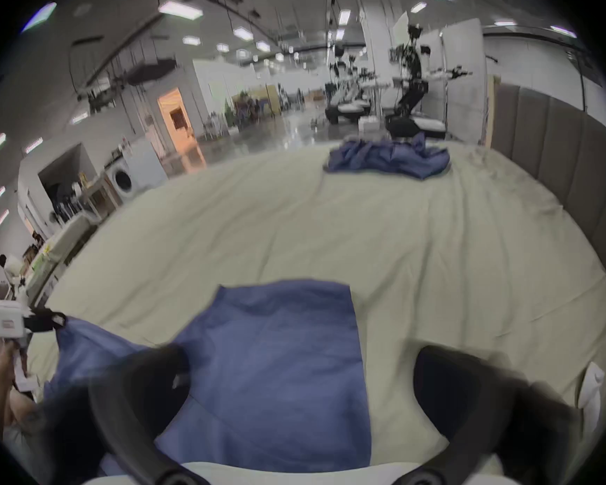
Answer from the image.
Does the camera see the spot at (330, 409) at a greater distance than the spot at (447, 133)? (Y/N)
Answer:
N
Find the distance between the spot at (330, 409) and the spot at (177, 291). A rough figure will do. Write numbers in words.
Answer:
Eleven inches
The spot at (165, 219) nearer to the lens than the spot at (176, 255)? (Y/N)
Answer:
N
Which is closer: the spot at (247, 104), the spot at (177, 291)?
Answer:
The spot at (177, 291)
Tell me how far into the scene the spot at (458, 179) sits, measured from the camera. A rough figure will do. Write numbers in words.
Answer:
Fifteen inches
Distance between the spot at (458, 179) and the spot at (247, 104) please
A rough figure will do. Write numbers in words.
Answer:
Two hundred eighty-four inches
